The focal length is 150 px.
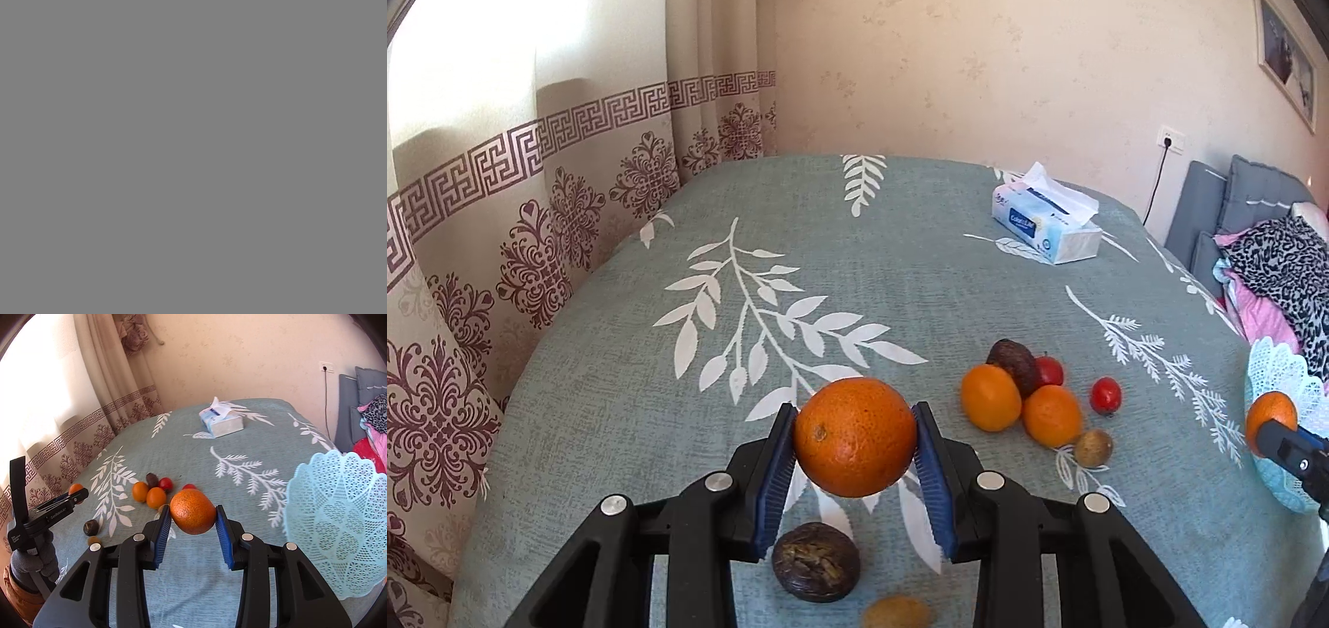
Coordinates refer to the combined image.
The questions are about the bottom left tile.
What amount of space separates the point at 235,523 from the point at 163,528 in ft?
0.15

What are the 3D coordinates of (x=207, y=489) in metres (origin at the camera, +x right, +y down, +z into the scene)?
(0.028, 0.030, 0.264)

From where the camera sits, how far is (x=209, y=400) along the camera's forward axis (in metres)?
1.08

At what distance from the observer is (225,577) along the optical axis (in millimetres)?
142

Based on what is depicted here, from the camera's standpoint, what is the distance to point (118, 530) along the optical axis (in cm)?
23.9

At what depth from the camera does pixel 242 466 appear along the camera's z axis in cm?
28.0

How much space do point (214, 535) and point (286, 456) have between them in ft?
0.71

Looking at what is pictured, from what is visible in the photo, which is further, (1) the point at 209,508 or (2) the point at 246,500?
(2) the point at 246,500

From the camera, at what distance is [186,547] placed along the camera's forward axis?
189 mm

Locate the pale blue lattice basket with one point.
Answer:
(339, 519)

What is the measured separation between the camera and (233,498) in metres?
0.23

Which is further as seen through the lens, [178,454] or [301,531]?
[178,454]

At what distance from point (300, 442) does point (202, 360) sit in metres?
1.00

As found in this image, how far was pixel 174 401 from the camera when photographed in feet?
3.72

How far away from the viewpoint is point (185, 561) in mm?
173

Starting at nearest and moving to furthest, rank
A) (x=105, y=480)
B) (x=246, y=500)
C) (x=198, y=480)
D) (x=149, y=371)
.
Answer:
1. (x=246, y=500)
2. (x=198, y=480)
3. (x=105, y=480)
4. (x=149, y=371)

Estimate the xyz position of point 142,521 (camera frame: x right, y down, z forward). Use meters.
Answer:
(-0.087, 0.088, 0.243)

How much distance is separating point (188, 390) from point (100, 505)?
1068mm
